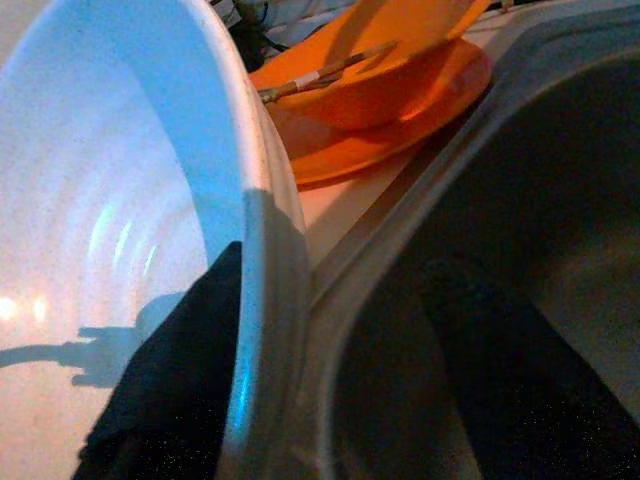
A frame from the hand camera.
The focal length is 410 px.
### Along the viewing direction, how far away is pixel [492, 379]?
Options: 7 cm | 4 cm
7 cm

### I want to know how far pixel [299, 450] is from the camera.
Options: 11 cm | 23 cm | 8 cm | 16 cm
16 cm

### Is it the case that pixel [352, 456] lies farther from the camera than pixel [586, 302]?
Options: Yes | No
No

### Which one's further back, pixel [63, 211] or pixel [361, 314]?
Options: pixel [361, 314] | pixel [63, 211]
pixel [361, 314]

